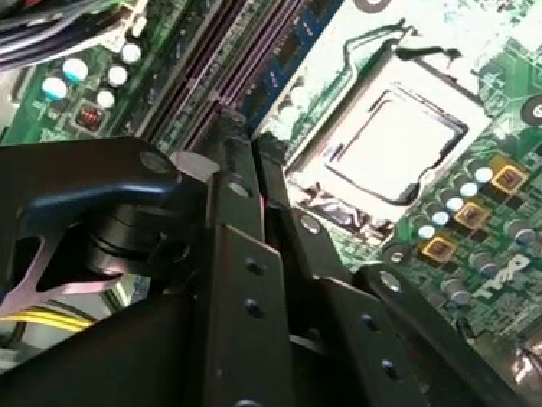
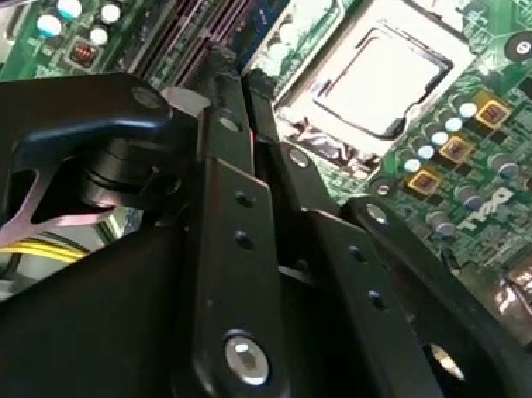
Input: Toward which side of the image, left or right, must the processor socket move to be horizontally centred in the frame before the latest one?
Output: Left
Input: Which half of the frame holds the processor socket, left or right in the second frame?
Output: Right
